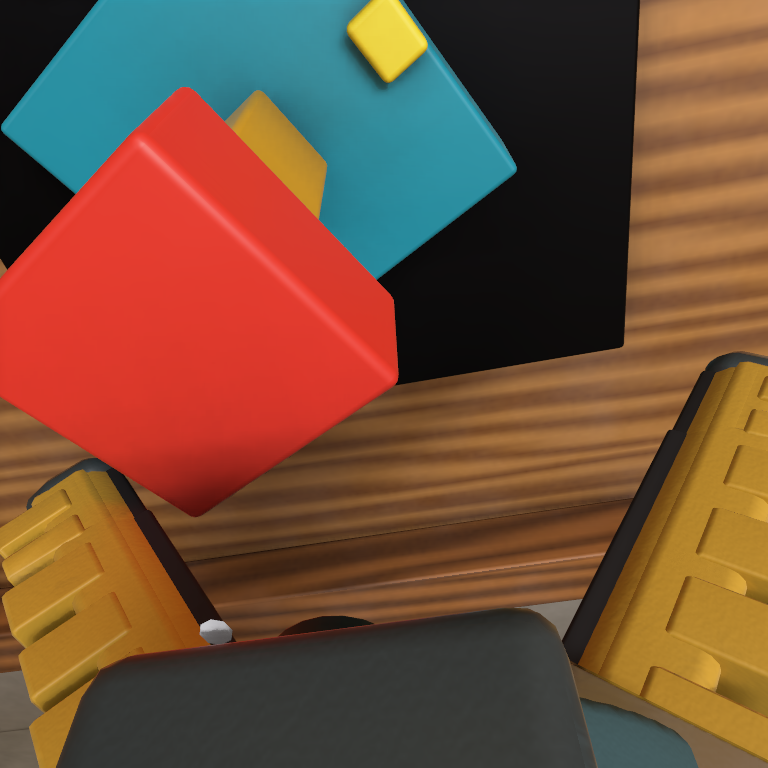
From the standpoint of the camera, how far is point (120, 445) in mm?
107

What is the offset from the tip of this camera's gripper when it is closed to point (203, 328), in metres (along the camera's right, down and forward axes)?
(-0.032, -0.025, -0.037)

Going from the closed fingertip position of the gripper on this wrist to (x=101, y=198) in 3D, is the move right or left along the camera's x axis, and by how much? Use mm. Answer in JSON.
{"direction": "left", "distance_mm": 41}

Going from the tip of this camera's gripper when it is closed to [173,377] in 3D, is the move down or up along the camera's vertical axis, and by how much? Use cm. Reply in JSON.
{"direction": "up", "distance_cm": 1.7}

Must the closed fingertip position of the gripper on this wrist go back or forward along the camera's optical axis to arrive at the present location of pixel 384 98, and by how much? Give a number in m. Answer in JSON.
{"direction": "forward", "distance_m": 0.048}

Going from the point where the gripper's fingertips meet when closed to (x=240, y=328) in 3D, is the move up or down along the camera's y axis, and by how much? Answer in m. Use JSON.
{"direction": "up", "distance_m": 0.025}

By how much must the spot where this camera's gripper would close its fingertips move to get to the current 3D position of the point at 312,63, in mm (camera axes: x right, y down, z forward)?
(-25, -105, 42)

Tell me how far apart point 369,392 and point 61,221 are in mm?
50

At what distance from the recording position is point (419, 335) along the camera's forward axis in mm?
263

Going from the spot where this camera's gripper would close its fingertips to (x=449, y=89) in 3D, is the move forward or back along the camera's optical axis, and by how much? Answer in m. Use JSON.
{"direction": "forward", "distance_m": 0.047}

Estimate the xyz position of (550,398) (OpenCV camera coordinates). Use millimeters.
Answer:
(82, 7, 304)

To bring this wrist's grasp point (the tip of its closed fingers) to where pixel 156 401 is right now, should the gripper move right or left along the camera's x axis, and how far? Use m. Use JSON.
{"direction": "left", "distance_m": 0.042}

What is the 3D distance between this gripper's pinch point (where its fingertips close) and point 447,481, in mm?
214

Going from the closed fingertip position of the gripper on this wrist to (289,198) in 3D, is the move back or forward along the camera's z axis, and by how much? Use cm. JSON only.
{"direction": "back", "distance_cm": 2.5}

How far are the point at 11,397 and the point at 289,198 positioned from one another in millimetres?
56

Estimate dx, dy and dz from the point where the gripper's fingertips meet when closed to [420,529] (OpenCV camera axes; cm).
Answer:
(1.6, 6.8, 23.0)

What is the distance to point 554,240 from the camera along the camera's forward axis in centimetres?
23.8

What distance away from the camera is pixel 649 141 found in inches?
9.05

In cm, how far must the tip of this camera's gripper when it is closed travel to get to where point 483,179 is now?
10.4

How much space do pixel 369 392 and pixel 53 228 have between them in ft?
0.17
